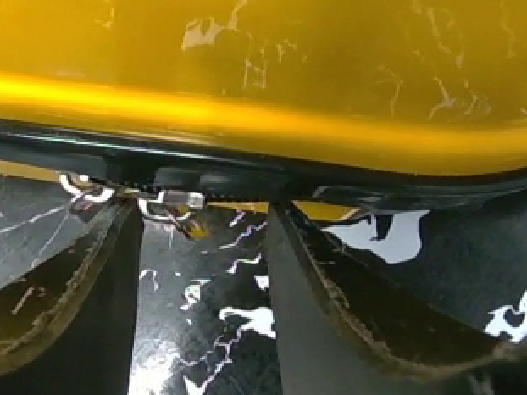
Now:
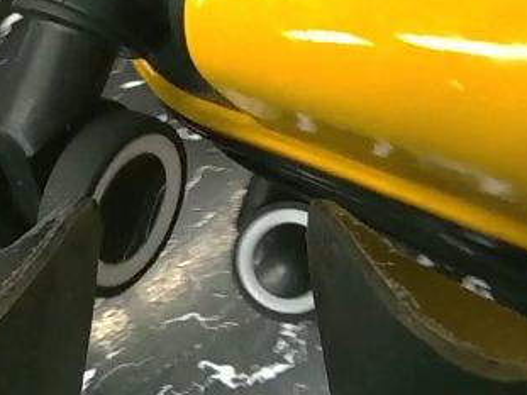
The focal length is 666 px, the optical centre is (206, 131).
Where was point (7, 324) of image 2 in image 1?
on the gripper
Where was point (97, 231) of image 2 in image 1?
on the gripper
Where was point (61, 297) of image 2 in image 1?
on the gripper
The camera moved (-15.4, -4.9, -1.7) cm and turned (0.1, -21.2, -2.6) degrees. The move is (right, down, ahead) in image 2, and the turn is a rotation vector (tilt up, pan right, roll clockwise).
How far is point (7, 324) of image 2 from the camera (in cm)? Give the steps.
Same point in image 1: it moves with the camera, so can't triangulate
Estimated depth ≈ 8.3 cm
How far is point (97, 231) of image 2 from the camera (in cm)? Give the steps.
Same point in image 1: it moves with the camera, so can't triangulate
Estimated depth ≈ 14.5 cm
